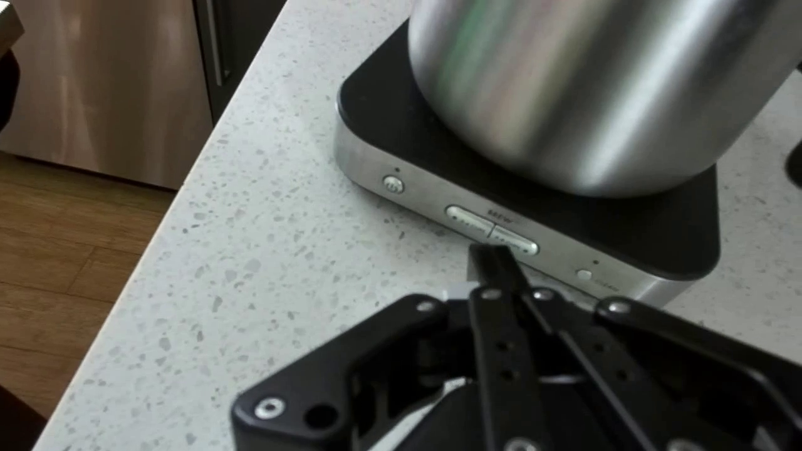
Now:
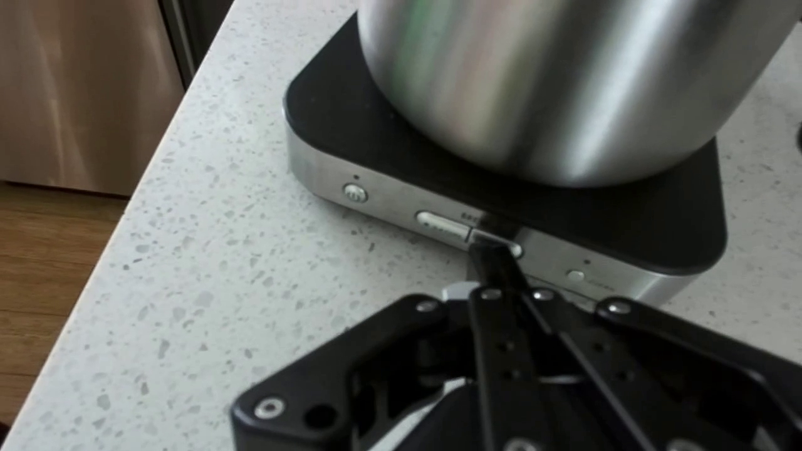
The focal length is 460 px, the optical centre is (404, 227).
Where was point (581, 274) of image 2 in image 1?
[589, 274]
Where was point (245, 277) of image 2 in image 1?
[290, 250]
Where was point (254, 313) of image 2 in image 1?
[296, 281]
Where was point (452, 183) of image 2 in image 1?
[482, 182]
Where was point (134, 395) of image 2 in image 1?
[191, 341]
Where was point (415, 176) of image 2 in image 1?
[450, 173]
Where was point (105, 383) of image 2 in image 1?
[166, 327]
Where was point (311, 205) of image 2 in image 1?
[349, 193]
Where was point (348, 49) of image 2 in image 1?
[395, 57]
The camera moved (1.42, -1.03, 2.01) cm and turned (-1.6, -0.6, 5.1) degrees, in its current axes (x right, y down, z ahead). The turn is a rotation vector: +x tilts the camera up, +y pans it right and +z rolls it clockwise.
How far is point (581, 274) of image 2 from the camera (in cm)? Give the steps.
Match in image 1: (589, 274)
Lens distortion: small
Without the rotation = (589, 274) rotated by (1.6, 0.6, -5.1) degrees = (597, 244)
Shift in y = 244 − 274 = -30 px
Pixels from centre = 244 − 227 = 17 px
Depth = (focal length × move down − pixels from centre × move ahead) ÷ shift = (460 × (-1.03) − 17 × 2.01) ÷ (-30) = (-473.8 − 34.17) ÷ (-30) = -507.97 ÷ (-30) = 16.9 cm
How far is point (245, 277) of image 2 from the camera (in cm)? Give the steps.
Match in image 1: (290, 250)
Lens distortion: small
Without the rotation = (290, 250) rotated by (1.6, 0.6, -5.1) degrees = (297, 247)
Shift in x = 297 − 245 = 52 px
Pixels from centre = 297 − 404 = -107 px
Depth = (focal length × move right − pixels from centre × move ahead) ÷ shift = (460 × 1.42 − (-107) × 2.01) ÷ 52 = (653.2 − (-215.07)) ÷ 52 = 868.27 ÷ 52 = 16.7 cm
